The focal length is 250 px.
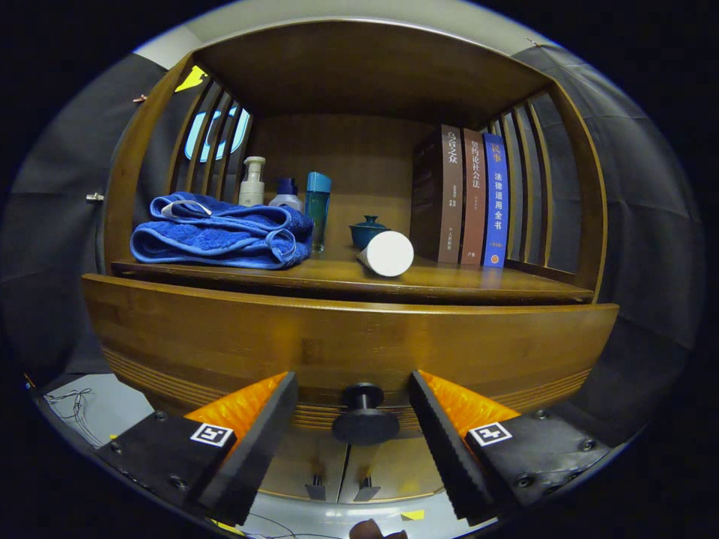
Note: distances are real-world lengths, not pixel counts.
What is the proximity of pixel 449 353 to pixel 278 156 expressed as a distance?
56.2 centimetres

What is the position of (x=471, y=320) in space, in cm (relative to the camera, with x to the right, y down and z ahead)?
(6.9, 3.6, 13.8)

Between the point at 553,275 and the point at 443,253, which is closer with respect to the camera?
the point at 553,275

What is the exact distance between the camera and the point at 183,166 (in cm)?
28.1

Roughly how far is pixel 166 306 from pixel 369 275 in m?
0.16

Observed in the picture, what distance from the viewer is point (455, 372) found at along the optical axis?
0.466 ft

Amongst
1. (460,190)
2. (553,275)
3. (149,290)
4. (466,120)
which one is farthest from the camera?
(466,120)

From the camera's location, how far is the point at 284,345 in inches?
5.27

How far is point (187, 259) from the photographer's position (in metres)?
0.18

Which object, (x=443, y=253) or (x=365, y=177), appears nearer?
(x=443, y=253)

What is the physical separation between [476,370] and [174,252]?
27.3 cm

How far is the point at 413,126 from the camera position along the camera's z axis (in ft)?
1.58

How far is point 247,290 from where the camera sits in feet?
0.55

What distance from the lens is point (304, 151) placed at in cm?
49.1

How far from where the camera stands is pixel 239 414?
82 mm

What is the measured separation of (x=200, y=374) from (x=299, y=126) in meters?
0.59

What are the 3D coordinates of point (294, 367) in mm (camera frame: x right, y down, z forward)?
(-40, 68, 136)

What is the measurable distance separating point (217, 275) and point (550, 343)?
0.27 metres

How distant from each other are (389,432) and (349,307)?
0.09 metres

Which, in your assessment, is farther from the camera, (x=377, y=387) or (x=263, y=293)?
(x=263, y=293)

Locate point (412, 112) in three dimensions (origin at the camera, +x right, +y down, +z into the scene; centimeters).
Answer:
(12.1, -40.9, 43.7)

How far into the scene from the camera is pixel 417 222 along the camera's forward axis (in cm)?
47.0

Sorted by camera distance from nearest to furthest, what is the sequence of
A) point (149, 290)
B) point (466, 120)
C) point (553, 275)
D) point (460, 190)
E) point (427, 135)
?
1. point (149, 290)
2. point (553, 275)
3. point (460, 190)
4. point (466, 120)
5. point (427, 135)
